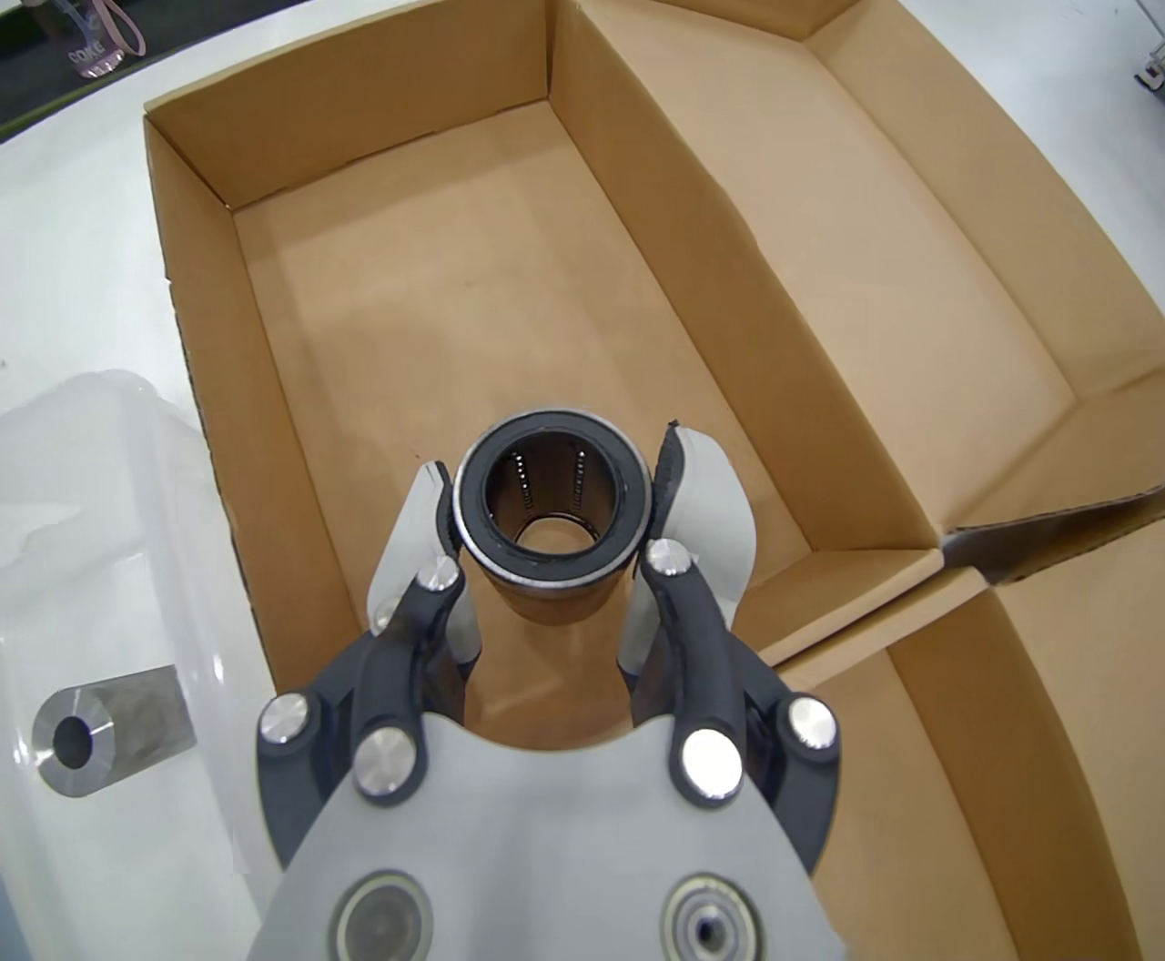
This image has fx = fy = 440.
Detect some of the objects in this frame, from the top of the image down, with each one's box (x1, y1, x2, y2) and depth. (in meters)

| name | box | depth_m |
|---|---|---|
| brown cardboard box | [147, 0, 941, 746] | 0.236 |
| brown cardboard box | [552, 0, 1165, 581] | 0.203 |

